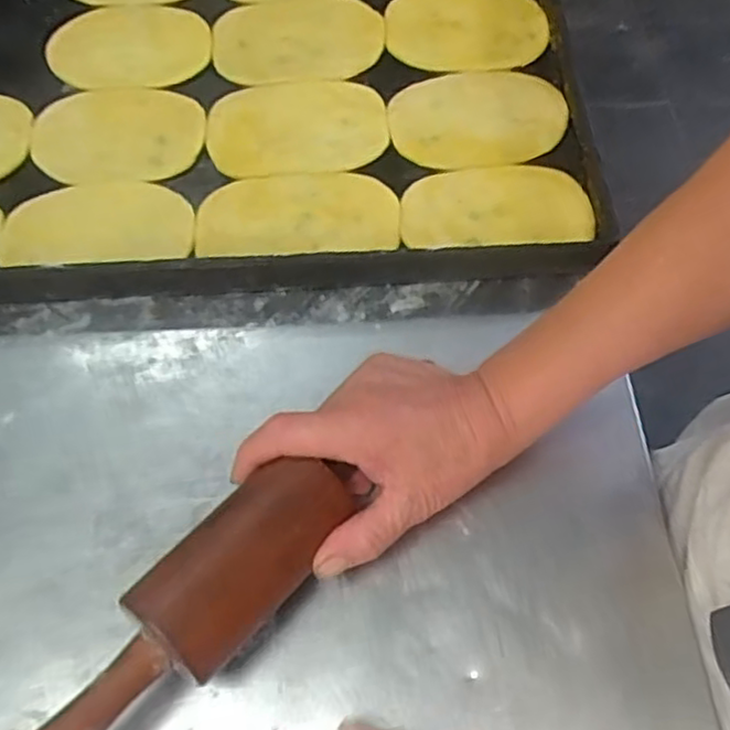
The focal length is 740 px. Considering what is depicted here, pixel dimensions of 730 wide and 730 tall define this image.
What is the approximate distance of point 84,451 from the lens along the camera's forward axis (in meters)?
0.468

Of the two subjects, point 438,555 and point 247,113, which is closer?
point 438,555

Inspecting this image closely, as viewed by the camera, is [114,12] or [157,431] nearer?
[157,431]

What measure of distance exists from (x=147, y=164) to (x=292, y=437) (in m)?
0.286

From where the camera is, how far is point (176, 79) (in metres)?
0.613

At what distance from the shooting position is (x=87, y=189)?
1.823ft

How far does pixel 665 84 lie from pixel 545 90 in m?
1.349

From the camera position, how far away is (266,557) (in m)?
0.381

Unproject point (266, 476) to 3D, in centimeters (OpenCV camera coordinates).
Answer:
(-5.3, 6.0, 40.3)

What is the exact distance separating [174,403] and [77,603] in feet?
0.429

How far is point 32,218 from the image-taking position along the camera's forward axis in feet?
1.766

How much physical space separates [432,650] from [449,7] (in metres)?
0.530

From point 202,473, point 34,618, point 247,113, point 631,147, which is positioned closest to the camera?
point 34,618

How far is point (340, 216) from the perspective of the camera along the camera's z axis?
0.550 metres

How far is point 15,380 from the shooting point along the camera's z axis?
1.613 feet

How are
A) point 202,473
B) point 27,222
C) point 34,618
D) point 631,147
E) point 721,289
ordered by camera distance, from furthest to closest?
point 631,147, point 27,222, point 202,473, point 34,618, point 721,289

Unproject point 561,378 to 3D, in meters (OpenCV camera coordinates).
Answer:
(0.110, 0.008, 0.407)

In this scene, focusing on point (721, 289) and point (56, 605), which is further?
point (56, 605)

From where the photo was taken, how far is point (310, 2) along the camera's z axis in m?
0.647

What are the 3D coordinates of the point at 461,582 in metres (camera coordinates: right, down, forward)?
(0.056, 0.126, 0.427)

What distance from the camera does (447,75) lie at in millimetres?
616

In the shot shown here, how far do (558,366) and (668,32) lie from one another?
1.788 m

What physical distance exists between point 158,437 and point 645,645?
1.053ft
